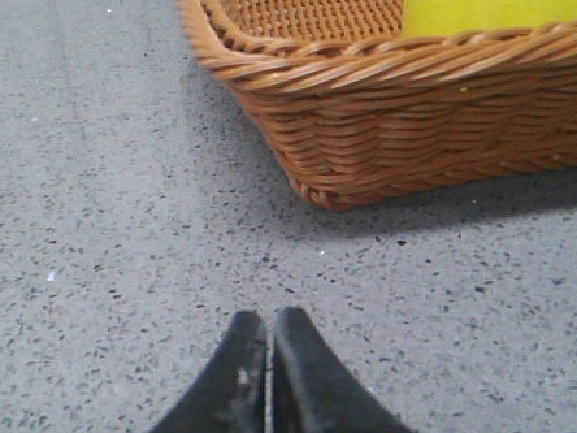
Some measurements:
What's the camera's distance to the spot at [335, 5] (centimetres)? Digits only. 37
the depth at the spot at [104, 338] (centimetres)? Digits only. 18
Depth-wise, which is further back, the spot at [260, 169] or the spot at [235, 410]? spot at [260, 169]
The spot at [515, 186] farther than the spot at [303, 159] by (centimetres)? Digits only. 4
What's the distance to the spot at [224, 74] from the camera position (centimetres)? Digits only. 17
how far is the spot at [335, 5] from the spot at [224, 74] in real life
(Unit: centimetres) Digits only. 22
